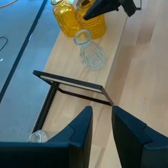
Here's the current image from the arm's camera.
In the wrist image, what vertical offset does the yellow vase seen at (65, 19) have from the end effector's pointing axis? Reply in plain English.
Answer:
In the tool frame, the up-or-down offset from the tool line to the yellow vase seen at (65, 19) is 8 centimeters up.
Relative to the TCP, is the yellow vase seen at (65, 19) off to the right? Write 1 for yes and 0 for no.
Answer:
0
By how much should the gripper move forward to bring its tips level with the yellow vase seen at (65, 19)? Reply in plain English.
Answer:
Along the tool axis, the yellow vase seen at (65, 19) sits beyond the tool tip by 33 centimeters.
